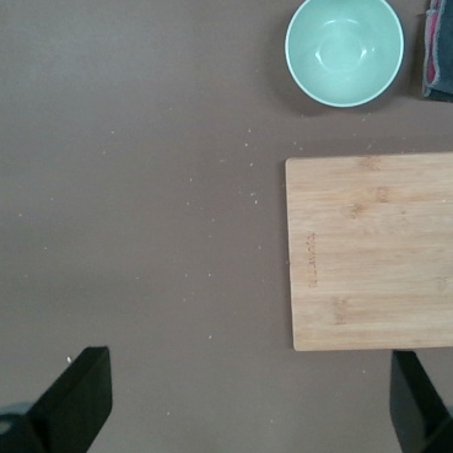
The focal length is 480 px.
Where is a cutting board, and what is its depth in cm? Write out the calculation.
Pixel: (388, 232)
Opposite edges: (429, 154), (437, 347)
Size in the image = √((437 − 429)² + (347 − 154)²) = 193 px
Physical size ≈ 23.8 cm
Depth = focal length × physical size ÷ size in the image = 480 × 23.8 ÷ 193 = 59.2 cm
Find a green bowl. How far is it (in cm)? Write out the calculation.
Pixel: (345, 36)
Opposite edges: (285, 46), (403, 46)
Size in the image = 403 − 285 = 118 px
Physical size ≈ 12.0 cm
Depth = focal length × physical size ÷ size in the image = 480 × 12.0 ÷ 118 = 48.8 cm
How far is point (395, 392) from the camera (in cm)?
13.9
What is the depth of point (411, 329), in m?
0.578
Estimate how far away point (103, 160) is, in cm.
56.4
